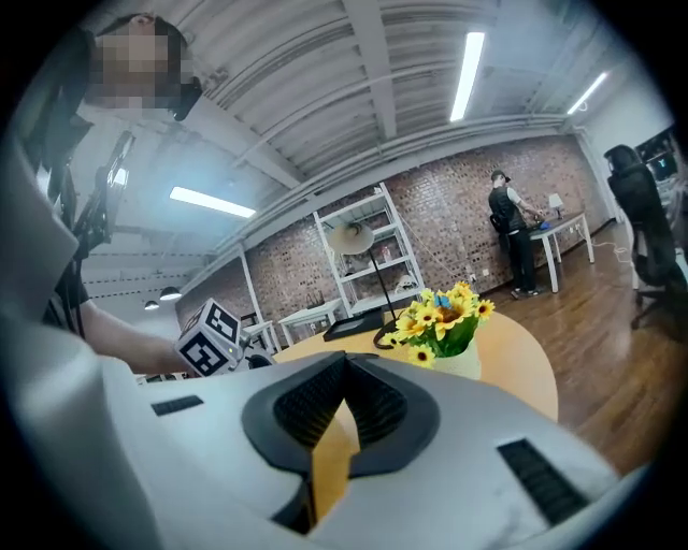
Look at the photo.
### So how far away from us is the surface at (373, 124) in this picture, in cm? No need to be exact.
184 cm

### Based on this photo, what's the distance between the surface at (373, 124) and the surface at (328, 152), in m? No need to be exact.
0.80 m

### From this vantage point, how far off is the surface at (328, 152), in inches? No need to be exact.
87 in

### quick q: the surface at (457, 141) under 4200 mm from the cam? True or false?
True

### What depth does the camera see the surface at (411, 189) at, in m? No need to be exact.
2.28 m

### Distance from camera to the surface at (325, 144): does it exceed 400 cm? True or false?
False

